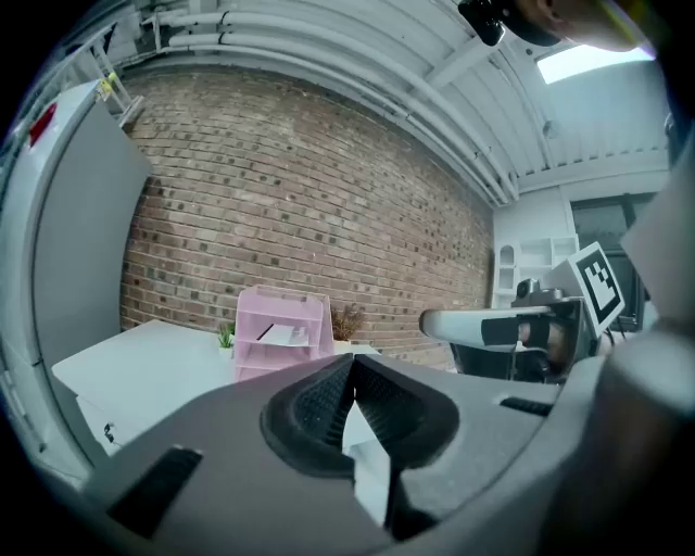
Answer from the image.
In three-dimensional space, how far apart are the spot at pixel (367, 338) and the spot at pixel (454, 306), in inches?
38.7
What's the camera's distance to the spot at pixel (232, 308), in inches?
26.5
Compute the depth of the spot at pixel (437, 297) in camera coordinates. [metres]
1.267
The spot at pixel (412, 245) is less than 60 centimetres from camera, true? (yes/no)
no
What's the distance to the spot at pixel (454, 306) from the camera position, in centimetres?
139.2
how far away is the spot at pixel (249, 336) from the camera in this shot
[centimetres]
37.9
